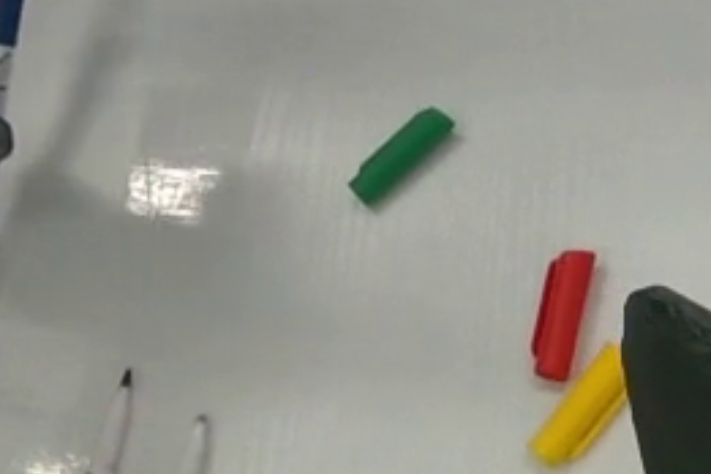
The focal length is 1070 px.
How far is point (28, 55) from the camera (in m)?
0.451
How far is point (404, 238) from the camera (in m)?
0.371
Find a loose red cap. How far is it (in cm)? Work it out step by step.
Location: (562, 314)
Edges: (547, 380), (574, 252)
Size in pixels = √((574 − 547)² + (380 − 252)²) = 131 px
Physical size ≈ 4.1 cm
Depth = focal length × physical size / size in pixels = 1070 × 4.1 / 131 = 33.5 cm
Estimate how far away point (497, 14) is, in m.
0.390
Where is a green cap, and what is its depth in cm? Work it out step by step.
Location: (401, 156)
Edges: (357, 199), (444, 112)
Size in pixels = √((444 − 357)² + (199 − 112)²) = 123 px
Physical size ≈ 4.3 cm
Depth = focal length × physical size / size in pixels = 1070 × 4.3 / 123 = 37.4 cm
